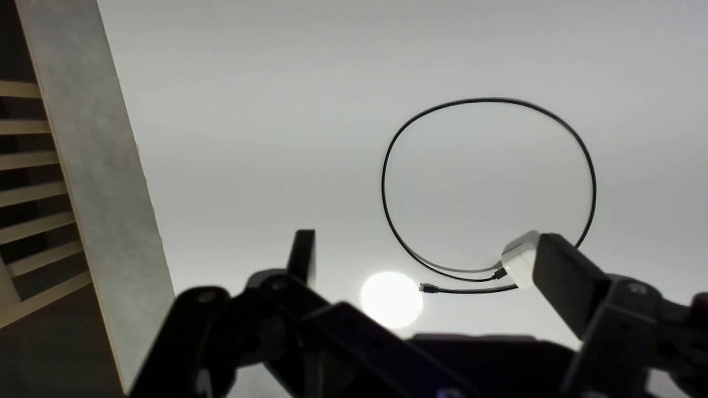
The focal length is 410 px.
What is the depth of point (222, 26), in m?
0.553
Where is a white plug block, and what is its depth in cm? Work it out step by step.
Pixel: (520, 257)
Opposite edges: (514, 248), (532, 282)
Size in the image = sqrt((532 - 514)^2 + (282 - 248)^2) = 38 px
Actual size ≈ 5.0 cm
Distance from the camera = focal length * actual size / size in the image = 410 * 5.0 / 38 = 53.9 cm
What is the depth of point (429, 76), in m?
0.510
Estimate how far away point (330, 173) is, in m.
0.575
